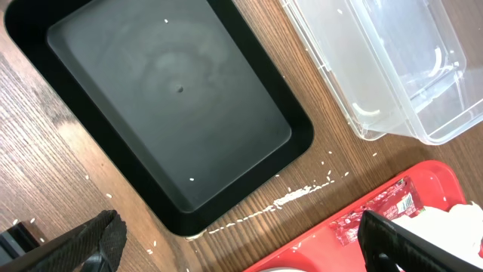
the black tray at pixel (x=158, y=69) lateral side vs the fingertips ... left
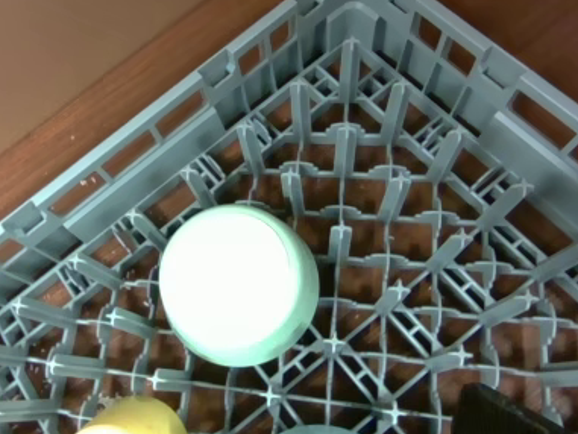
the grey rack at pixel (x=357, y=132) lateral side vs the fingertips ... right
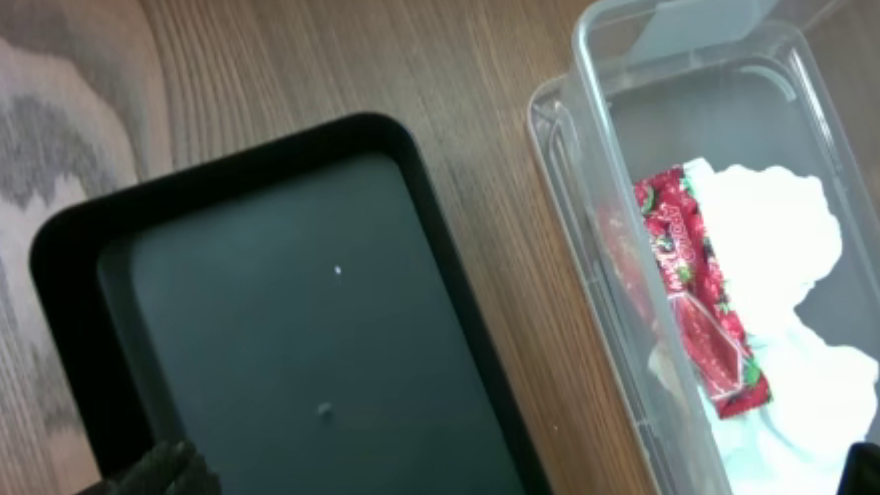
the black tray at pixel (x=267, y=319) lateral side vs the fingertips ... left
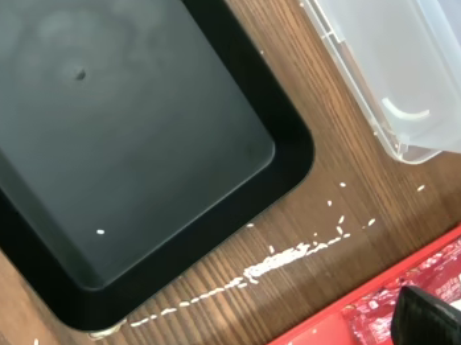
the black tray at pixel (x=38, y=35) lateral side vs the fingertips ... left
